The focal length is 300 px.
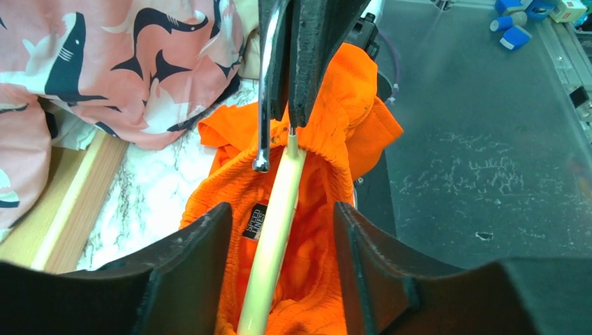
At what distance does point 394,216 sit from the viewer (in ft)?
1.435

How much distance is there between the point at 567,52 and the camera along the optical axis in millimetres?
635

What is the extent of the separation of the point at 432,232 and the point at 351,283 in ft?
1.219

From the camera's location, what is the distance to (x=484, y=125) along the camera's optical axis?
0.527 meters

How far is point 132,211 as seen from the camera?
406mm

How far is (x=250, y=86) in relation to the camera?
1.700 ft

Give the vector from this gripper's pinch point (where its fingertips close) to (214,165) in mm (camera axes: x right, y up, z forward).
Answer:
(-116, 28, 292)

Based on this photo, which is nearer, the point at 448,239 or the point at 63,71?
the point at 63,71

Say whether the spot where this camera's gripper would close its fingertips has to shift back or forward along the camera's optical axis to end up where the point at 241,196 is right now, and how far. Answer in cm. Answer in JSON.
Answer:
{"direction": "forward", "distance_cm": 2.3}

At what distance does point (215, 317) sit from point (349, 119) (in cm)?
12.2

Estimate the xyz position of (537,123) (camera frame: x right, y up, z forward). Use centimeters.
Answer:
(43.4, 8.6, 54.1)

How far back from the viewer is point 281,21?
82mm

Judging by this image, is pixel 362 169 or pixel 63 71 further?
pixel 63 71

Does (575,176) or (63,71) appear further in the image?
(575,176)

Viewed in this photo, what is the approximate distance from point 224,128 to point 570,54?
73.6cm

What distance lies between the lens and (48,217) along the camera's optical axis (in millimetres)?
387

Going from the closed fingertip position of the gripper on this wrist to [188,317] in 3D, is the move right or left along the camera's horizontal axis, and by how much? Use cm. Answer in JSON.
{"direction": "left", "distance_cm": 2.5}

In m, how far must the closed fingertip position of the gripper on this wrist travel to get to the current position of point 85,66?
0.299

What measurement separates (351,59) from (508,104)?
51.8cm

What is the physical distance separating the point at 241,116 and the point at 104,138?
0.602 feet

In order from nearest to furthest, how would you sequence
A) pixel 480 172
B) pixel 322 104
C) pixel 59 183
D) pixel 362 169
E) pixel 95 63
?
pixel 322 104 → pixel 362 169 → pixel 95 63 → pixel 59 183 → pixel 480 172

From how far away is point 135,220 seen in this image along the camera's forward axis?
0.401 metres

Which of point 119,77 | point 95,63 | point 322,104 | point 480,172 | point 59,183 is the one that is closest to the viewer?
point 322,104

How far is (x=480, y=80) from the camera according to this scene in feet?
1.887

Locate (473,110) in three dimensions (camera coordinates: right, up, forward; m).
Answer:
(0.315, 0.109, 0.540)

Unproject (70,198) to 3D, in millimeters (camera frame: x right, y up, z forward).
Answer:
(-270, -32, 353)

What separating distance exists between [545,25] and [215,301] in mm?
888
